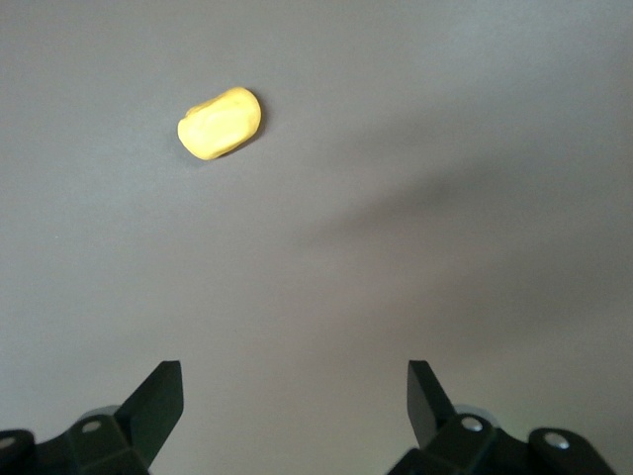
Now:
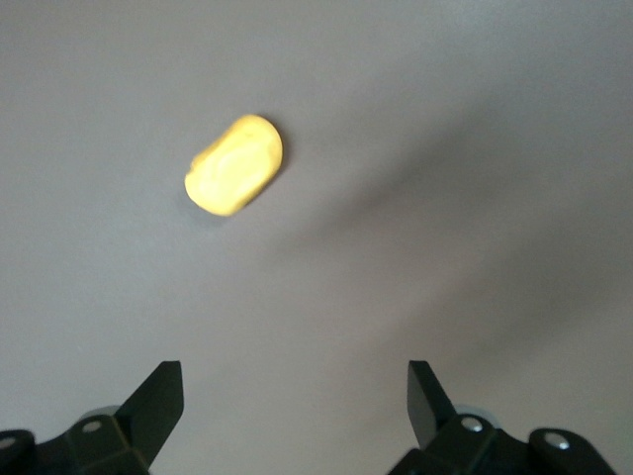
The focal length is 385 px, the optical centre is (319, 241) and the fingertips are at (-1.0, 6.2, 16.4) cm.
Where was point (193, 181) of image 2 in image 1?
[184, 126]
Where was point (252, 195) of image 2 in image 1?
[227, 150]
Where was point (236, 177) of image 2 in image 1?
[219, 133]
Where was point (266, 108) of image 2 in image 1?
[256, 85]
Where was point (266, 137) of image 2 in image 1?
[250, 108]
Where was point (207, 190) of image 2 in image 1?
[193, 136]
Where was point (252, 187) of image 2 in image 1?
[229, 143]
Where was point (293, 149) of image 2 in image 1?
[269, 123]
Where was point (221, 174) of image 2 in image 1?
[207, 127]
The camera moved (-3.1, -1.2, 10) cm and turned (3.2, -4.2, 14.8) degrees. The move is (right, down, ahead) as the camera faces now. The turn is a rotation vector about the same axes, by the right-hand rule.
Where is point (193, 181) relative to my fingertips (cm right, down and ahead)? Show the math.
In image 1: (184, 126)
Lens distortion: small
Corrected for the turn = (184, 126) rotated by (-3.2, 4.2, -14.8) degrees = (195, 184)
Disparity in y = 184 − 181 = 3 px, too small to triangulate
Depth by eye ≈ 32.8 cm
Right of the camera = (x − centre x) × depth / focal length = (193 − 319) × 32.8 / 385 = -10.7 cm
Down from the camera = (y − centre y) × depth / focal length = (181 − 241) × 32.8 / 385 = -5.1 cm
Offset = (right, down, depth) − fingertips = (-10.7, -5.1, 32.8) − (-1.0, 6.2, 16.4) = (-9.7, -11.3, 16.4) cm
Between the fingers? no
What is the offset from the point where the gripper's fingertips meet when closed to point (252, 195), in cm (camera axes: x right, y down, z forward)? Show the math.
In image 1: (227, 150)
Lens distortion: small, but the parallax is too slight for a reliable depth
Depth by eye ≈ 34.0 cm
Right of the camera = (x − centre x) × depth / focal length = (252 − 319) × 34.0 / 385 = -5.9 cm
Down from the camera = (y − centre y) × depth / focal length = (195 − 241) × 34.0 / 385 = -4.1 cm
Offset = (right, down, depth) − fingertips = (-5.9, -4.1, 34.0) − (-1.0, 6.2, 16.4) = (-4.9, -10.3, 17.6) cm
Between the fingers? no
